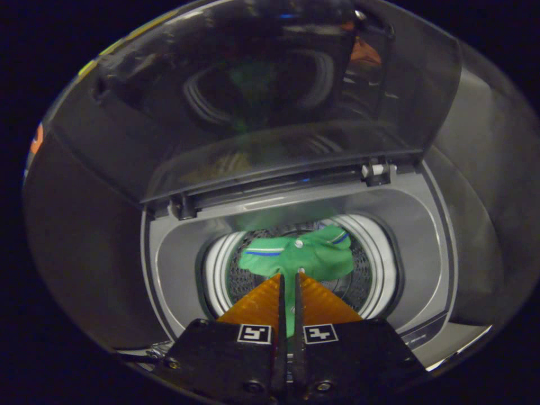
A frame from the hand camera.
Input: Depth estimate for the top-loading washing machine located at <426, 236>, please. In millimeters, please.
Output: 133
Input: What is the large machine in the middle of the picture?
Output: a top-loading washing machine
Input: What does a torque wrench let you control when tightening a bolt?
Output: how much turning force is applied
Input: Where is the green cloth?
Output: in the machine's drum, at the gripper's tips
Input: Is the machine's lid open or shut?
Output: open
